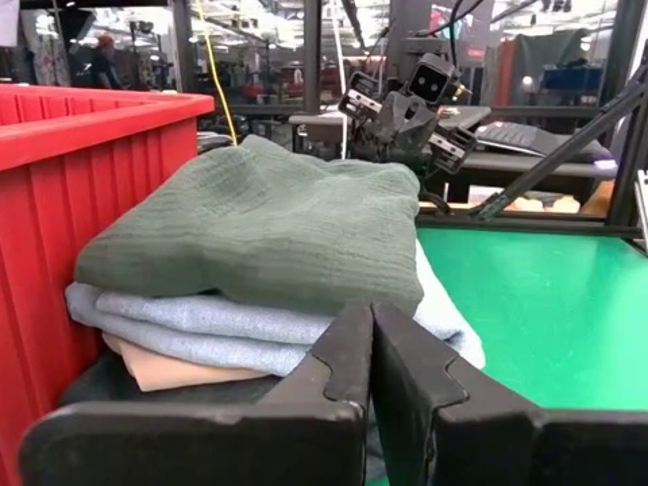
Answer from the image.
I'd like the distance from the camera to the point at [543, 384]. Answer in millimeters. 365 millimeters
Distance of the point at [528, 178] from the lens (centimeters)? 70.4 centimeters
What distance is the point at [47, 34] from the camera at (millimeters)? 3604 millimeters
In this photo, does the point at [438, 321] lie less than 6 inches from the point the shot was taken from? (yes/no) No
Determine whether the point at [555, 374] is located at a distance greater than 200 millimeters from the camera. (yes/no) Yes
